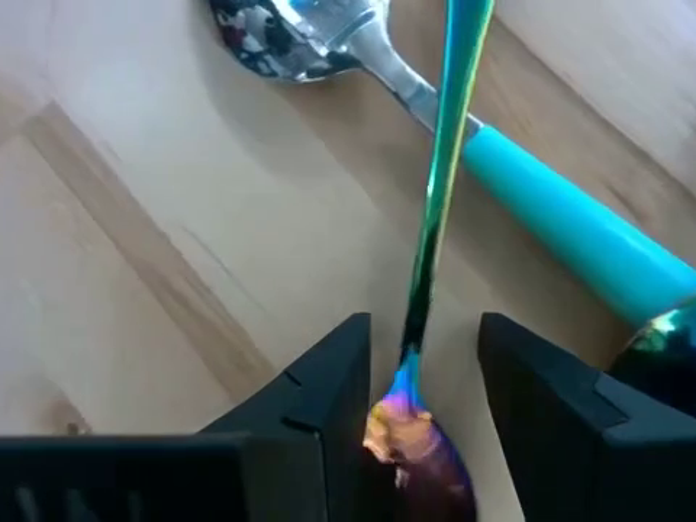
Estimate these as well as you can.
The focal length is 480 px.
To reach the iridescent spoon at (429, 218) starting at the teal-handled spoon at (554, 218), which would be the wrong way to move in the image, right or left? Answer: right
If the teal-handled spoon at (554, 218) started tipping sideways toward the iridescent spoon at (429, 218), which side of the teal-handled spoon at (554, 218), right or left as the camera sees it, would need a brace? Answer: left
